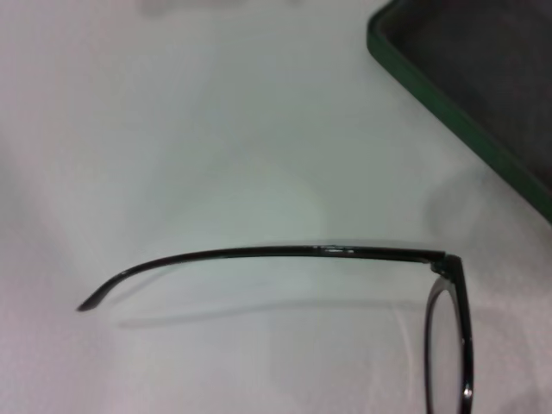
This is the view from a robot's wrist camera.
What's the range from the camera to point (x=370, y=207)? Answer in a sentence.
The camera is separated from point (x=370, y=207) by 22.4 centimeters.
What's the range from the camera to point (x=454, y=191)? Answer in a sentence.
The camera is separated from point (x=454, y=191) by 22.2 centimeters.
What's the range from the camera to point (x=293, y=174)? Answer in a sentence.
The camera is separated from point (x=293, y=174) by 23.3 centimeters.
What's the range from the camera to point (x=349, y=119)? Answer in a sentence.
The camera is separated from point (x=349, y=119) by 23.7 centimeters.
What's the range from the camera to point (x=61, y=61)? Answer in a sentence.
The camera is separated from point (x=61, y=61) by 26.7 centimeters.
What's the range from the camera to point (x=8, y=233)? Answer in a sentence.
The camera is separated from point (x=8, y=233) by 24.3 centimeters.
